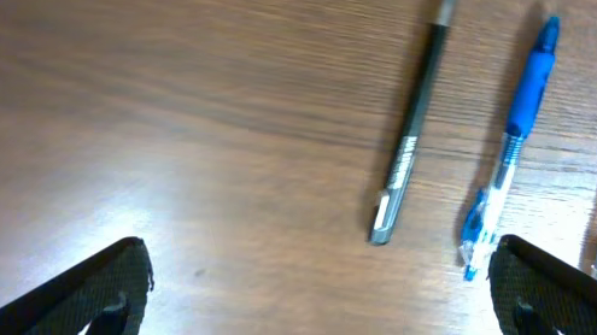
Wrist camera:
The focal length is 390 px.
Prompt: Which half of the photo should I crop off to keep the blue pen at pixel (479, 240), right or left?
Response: Left

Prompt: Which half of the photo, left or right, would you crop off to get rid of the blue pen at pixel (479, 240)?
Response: Right

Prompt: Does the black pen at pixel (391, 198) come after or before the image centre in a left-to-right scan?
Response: After

